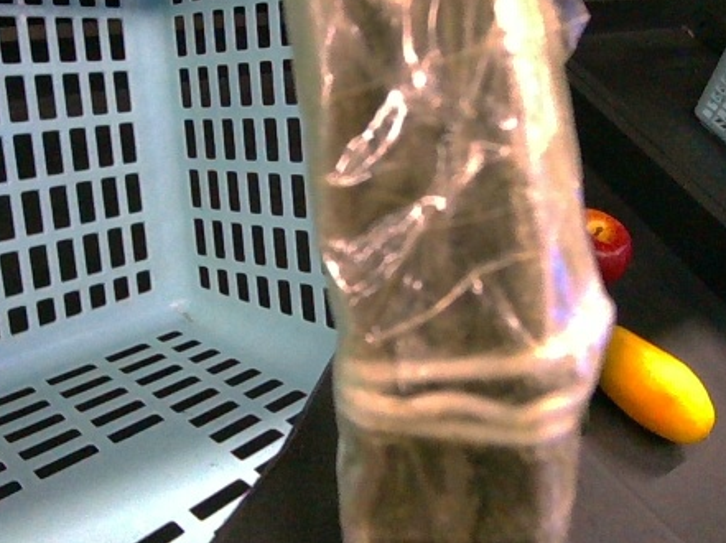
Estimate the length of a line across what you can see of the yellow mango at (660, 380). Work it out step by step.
Physical span: about 6.6 cm
Edge pixels: (637, 421), (675, 357)
Span in pixels = sqrt((675 - 637)^2 + (421 - 357)^2) = 74 px
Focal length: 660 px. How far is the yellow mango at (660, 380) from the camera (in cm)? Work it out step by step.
Depth = focal length * physical span / span in pixels = 660 * 6.6 / 74 = 58.9 cm
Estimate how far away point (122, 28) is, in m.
0.332
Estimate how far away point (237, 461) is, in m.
0.268
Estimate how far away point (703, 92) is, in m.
1.117
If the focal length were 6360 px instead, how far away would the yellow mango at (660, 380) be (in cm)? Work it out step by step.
Depth = focal length * physical span / span in pixels = 6360 * 6.6 / 74 = 567.2 cm
